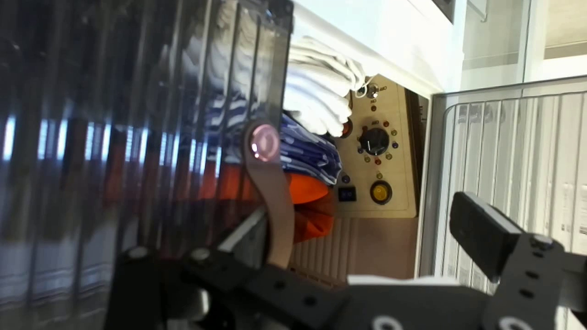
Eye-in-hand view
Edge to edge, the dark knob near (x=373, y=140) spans 2.8 centimetres.
